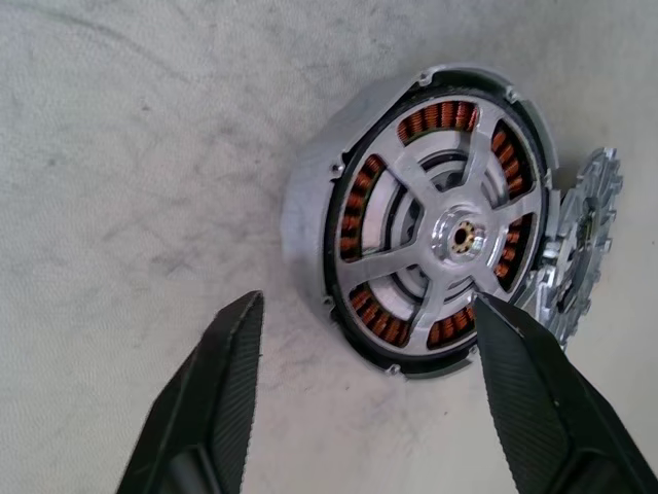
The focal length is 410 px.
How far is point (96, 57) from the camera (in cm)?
9.2
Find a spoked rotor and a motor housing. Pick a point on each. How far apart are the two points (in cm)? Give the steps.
Spoked rotor: pixel (452, 236), depth: about 12.0 cm
Motor housing: pixel (307, 217), depth: about 10.8 cm
Difference across the image: about 4.3 cm
Depth difference = 12.0 - 10.8 = 1.2 cm
Total distance = sqrt(difference across the image^2 + depth difference^2) = sqrt(4.3^2 + 1.2^2) = 4.5 cm
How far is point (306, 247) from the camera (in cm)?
10.9
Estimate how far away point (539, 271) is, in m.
0.145
